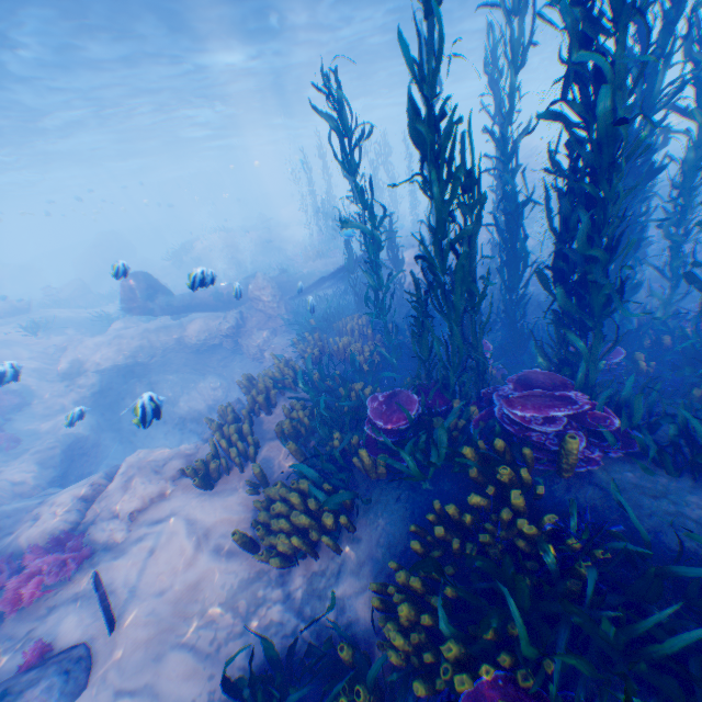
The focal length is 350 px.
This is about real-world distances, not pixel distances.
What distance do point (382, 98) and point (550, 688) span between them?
47100 millimetres

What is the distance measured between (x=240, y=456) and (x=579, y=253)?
693 centimetres

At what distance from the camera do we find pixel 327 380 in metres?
8.40

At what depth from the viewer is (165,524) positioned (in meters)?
6.45

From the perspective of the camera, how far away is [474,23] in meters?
23.0

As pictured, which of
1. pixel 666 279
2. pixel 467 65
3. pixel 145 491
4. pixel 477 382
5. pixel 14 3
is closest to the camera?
pixel 477 382

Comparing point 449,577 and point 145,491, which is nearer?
point 449,577

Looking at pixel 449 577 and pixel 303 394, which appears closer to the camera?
pixel 449 577

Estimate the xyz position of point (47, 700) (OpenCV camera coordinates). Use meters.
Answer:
(-3.72, 4.29, 4.31)

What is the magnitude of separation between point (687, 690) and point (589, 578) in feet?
3.53

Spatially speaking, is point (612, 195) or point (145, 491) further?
point (145, 491)

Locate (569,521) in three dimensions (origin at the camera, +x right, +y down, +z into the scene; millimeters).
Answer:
(2404, 1874, 3855)

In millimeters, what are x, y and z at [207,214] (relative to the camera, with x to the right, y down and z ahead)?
(-21499, -20511, 52719)

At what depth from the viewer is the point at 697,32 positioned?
5922 mm

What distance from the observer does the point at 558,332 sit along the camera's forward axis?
19.1 feet

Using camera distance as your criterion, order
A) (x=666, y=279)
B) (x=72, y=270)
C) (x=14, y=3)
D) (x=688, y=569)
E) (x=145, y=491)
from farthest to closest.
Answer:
(x=72, y=270), (x=14, y=3), (x=666, y=279), (x=145, y=491), (x=688, y=569)

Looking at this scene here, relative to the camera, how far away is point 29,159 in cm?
3127

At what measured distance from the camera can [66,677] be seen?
14.8ft

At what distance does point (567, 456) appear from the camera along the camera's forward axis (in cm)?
443

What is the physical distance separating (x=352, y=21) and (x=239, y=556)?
24.8 meters

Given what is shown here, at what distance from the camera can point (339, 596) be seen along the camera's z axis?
4.86 m

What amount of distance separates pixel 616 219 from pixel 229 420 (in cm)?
774

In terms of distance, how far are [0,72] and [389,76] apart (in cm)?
2694
